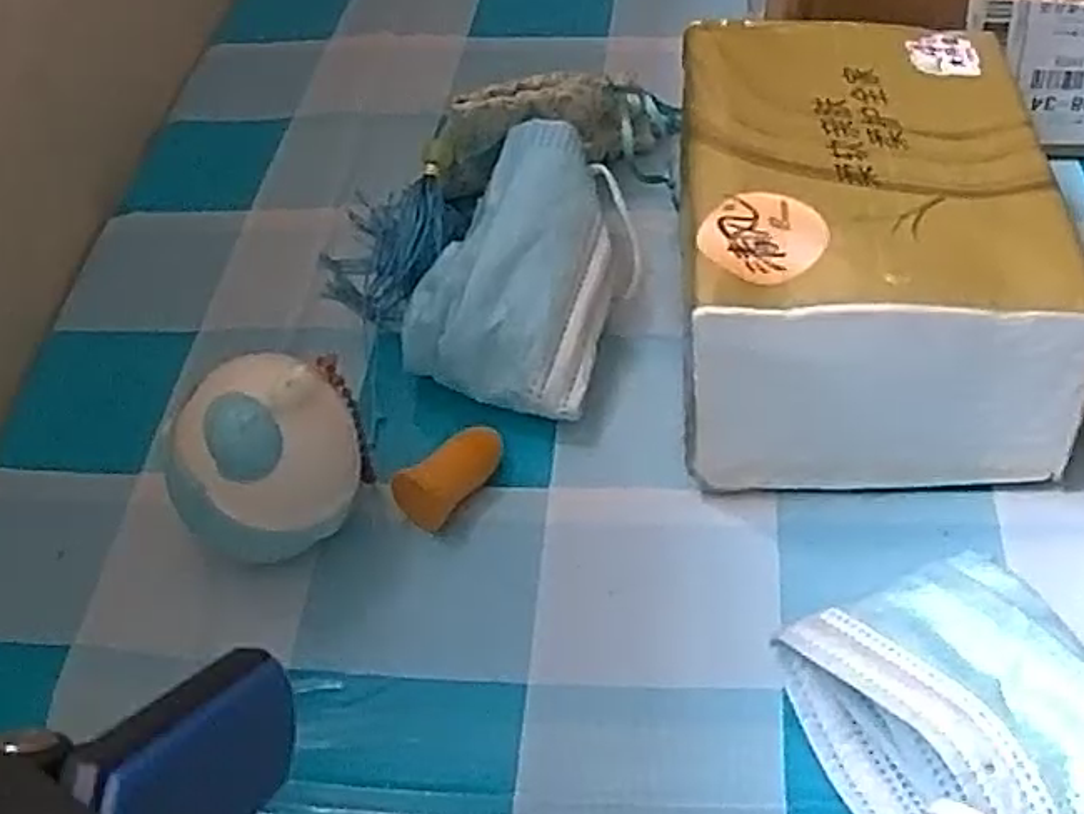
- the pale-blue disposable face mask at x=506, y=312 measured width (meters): 0.043
